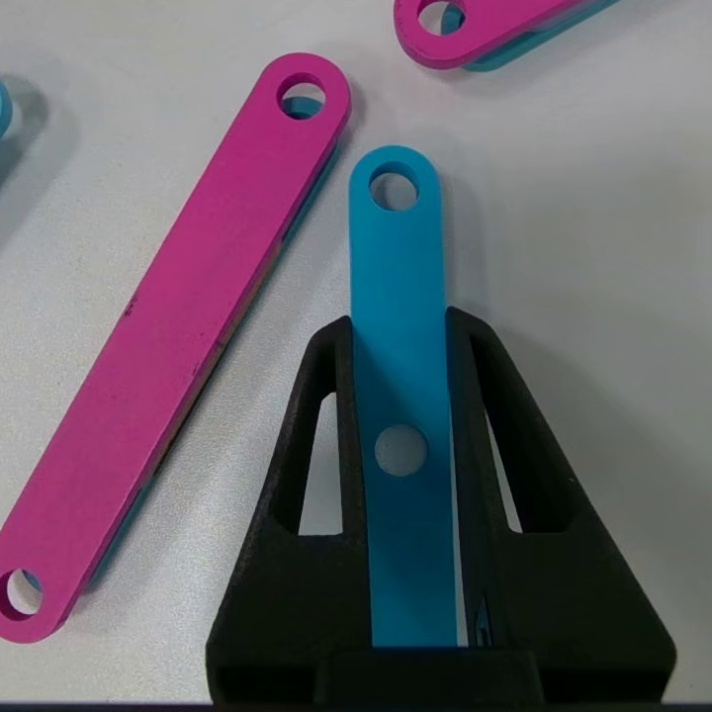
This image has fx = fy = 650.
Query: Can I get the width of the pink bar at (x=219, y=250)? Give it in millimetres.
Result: 21 mm
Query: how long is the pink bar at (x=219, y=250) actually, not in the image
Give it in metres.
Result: 0.127 m
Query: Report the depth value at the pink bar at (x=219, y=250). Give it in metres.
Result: 0.124 m
